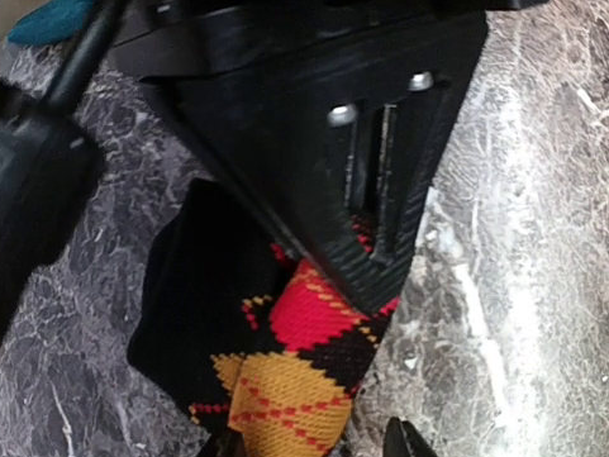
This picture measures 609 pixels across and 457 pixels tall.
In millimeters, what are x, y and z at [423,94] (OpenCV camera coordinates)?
(26, -29, 90)

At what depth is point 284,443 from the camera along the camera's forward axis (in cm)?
10.1

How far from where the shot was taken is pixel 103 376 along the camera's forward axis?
6.02 inches

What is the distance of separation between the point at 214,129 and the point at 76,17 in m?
0.163

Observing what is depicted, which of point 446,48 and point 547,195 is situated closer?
point 446,48

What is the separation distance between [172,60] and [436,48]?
5.1cm

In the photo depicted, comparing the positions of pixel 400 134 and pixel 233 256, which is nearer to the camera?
pixel 400 134

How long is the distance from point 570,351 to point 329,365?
0.086 meters

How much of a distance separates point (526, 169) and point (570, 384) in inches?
3.00

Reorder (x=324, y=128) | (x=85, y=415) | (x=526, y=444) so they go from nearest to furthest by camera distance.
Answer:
(x=324, y=128) < (x=526, y=444) < (x=85, y=415)

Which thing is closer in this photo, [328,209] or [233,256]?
[328,209]

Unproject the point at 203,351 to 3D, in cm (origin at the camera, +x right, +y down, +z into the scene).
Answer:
(-3.1, 3.8, 12.8)

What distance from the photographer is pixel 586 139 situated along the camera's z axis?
5.19 inches

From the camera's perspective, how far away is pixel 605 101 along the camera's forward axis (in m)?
0.132

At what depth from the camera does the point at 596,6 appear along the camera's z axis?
5.34 inches

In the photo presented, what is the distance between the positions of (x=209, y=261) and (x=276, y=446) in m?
0.059

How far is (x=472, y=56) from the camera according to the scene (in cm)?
8.7

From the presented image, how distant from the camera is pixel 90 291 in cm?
15.8

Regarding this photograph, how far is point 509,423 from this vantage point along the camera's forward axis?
126 millimetres

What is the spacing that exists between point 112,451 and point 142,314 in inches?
2.52

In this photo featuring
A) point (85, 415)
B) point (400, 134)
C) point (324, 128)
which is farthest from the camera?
point (85, 415)

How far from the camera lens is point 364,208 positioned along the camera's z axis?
0.363ft

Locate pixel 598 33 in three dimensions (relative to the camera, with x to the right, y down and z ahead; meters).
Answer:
(0.118, -0.077, 0.135)
